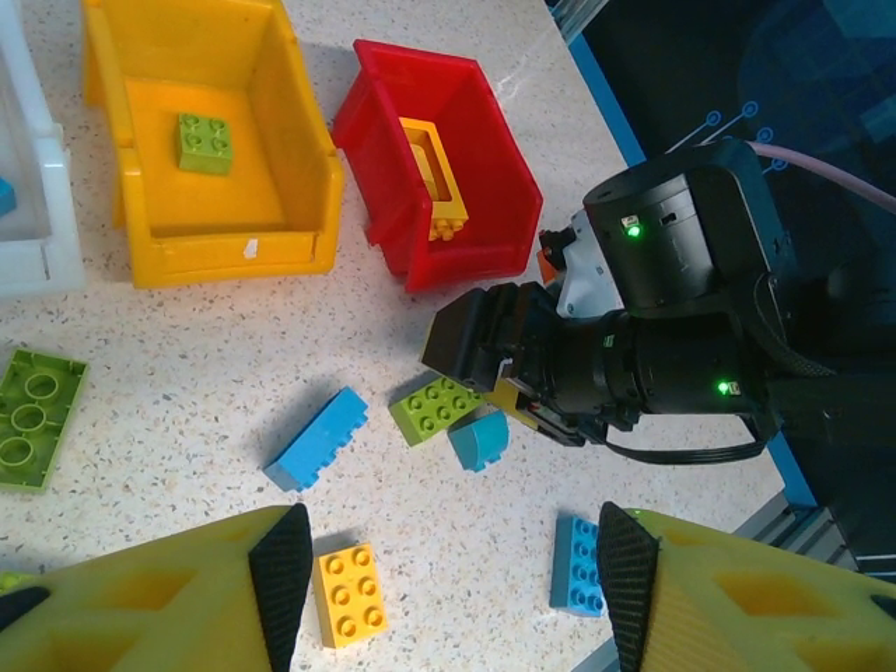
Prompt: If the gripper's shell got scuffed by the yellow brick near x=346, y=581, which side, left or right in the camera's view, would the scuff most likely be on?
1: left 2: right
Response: 1

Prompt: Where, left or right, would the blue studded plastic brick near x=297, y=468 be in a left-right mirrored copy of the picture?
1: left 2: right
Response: 2

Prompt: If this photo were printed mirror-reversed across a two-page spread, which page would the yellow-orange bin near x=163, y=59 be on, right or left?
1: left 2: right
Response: 2

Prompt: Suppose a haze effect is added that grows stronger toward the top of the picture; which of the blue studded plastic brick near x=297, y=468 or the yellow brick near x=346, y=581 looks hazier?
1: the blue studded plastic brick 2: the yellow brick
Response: 1

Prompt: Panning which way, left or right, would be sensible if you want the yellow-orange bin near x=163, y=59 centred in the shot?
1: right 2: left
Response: 2

